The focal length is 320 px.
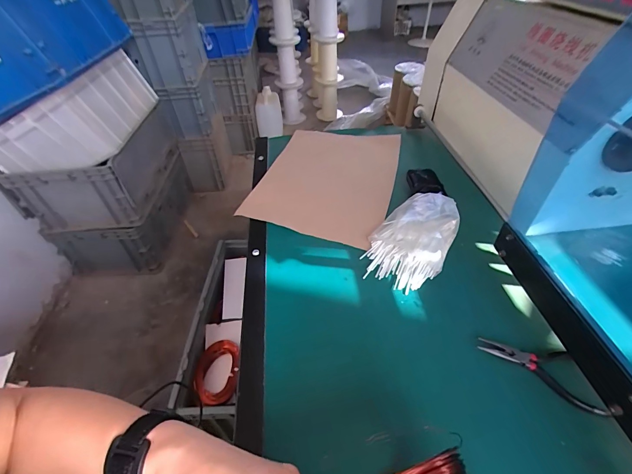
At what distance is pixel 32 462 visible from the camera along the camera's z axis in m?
0.255

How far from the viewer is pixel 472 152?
66.4 centimetres

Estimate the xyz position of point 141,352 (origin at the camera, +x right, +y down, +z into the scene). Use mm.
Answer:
(-704, 464, 1273)

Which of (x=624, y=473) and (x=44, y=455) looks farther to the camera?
(x=624, y=473)

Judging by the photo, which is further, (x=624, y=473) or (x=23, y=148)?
(x=23, y=148)

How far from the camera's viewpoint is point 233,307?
1.058 meters

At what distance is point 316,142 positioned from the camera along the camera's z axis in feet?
2.464

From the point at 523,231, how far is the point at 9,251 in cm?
169.6

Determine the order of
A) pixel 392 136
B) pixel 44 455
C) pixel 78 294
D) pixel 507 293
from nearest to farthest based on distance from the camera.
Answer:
pixel 44 455 → pixel 507 293 → pixel 392 136 → pixel 78 294

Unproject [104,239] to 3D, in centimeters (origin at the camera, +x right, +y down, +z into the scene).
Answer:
(-89.0, 1.0, 133.1)

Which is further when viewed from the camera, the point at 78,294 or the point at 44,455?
the point at 78,294

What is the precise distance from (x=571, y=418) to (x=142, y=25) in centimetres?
166.5

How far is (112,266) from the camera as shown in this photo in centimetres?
147.2

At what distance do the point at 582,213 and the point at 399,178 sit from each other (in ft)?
0.943

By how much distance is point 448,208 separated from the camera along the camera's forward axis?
0.494 meters

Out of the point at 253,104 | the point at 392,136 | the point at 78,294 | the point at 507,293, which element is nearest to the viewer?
the point at 507,293

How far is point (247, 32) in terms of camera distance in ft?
6.716

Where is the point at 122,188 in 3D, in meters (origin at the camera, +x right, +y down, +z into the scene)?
(-0.714, -0.177, 1.163)

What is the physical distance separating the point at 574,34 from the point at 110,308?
5.533ft

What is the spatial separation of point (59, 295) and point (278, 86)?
2.002 meters

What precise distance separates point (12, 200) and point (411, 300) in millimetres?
1481

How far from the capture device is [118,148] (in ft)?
3.769

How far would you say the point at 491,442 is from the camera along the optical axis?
1.014 ft
